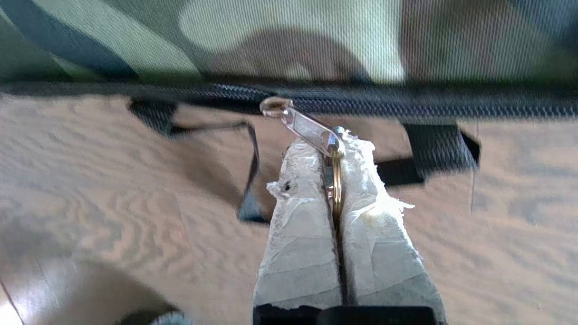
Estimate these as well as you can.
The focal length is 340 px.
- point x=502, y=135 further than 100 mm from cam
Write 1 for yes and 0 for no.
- 1
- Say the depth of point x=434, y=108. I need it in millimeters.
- 116 mm
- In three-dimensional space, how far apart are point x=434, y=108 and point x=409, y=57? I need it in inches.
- 0.8 in
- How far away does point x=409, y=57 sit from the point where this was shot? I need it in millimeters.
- 109 mm
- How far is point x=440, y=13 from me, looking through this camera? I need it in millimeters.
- 101 mm
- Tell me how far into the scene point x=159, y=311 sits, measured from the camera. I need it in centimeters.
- 48.3 cm
